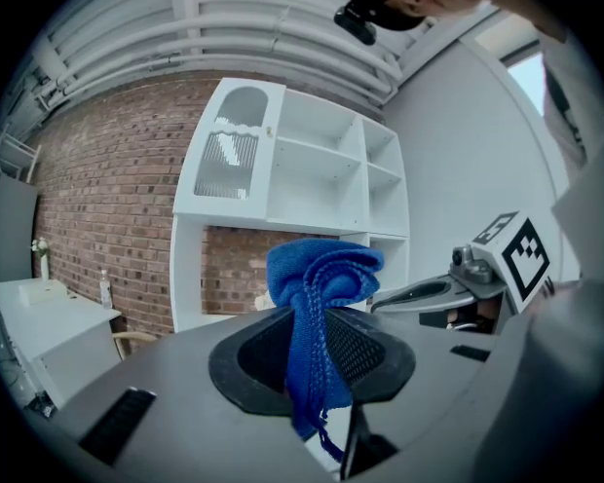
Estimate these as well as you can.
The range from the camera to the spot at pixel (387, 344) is 5cm.
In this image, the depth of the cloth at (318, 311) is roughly 10cm.
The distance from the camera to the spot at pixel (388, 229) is 59cm.
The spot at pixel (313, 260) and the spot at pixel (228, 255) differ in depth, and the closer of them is the spot at pixel (313, 260).
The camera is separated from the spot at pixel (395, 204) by 70cm.
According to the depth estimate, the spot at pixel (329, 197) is 77cm from the camera.
